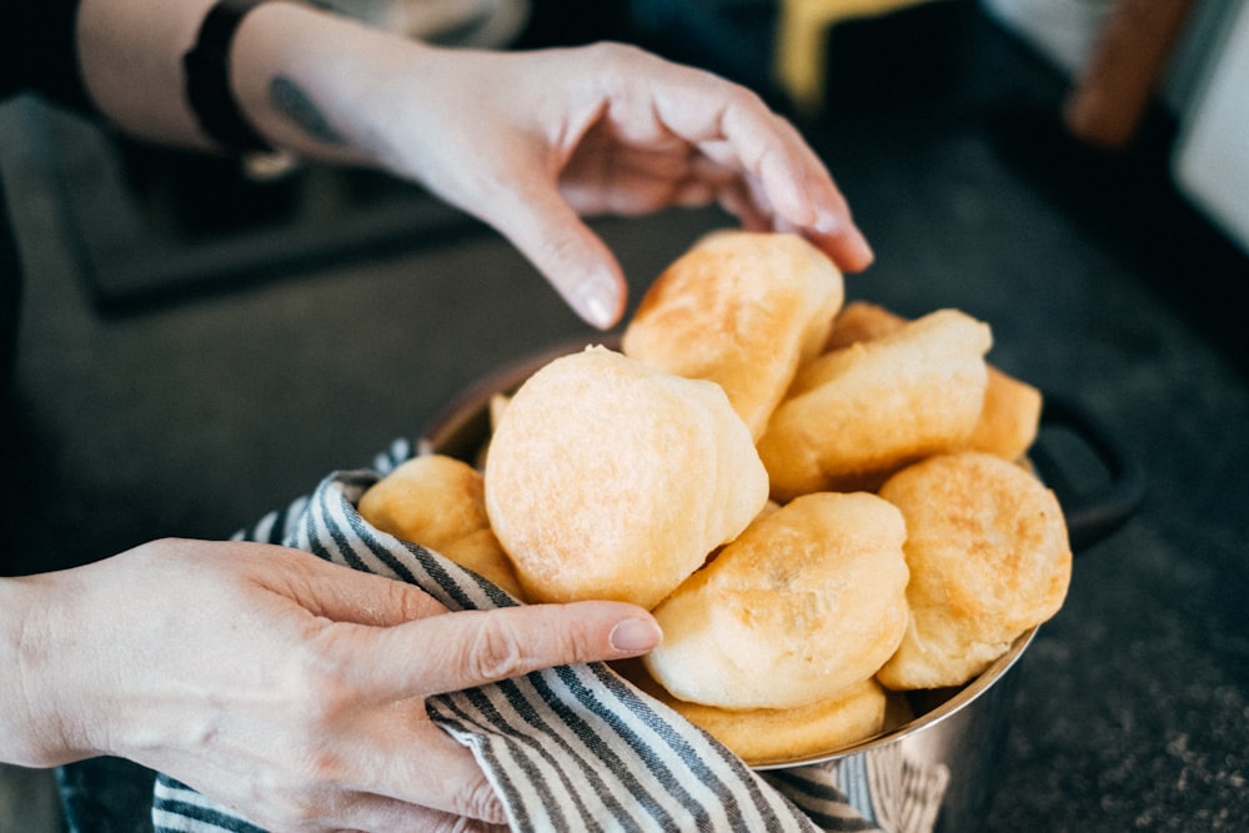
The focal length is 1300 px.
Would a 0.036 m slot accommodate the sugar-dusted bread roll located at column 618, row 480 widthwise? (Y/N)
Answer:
N
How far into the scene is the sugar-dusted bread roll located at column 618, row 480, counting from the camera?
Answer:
Depth: 0.324 m.
